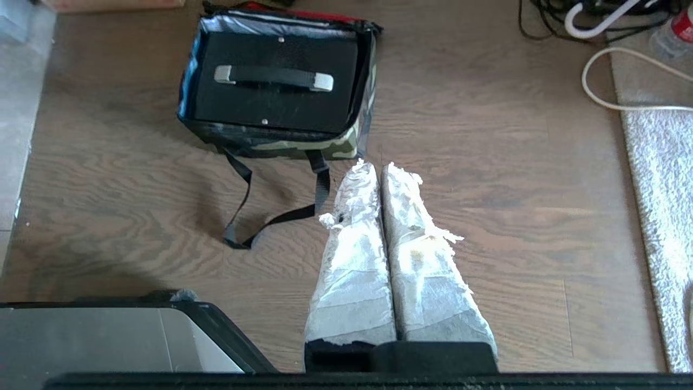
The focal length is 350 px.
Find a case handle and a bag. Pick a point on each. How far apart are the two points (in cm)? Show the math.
Case handle: at (229, 73), depth ≈ 57.6 cm
Bag: at (278, 83), depth ≈ 56.6 cm
Offset across the image ≈ 8.4 cm
Depth offset = 57.6 − 56.6 = 1.0 cm
Distance = √(offset across the image² + depth offset²) = √(8.4² + 1.0²) = 8.5 cm
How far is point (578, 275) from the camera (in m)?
0.62
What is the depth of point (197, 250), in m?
0.68
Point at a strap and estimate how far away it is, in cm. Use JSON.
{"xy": [306, 212], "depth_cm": 66.0}
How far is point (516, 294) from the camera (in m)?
0.62
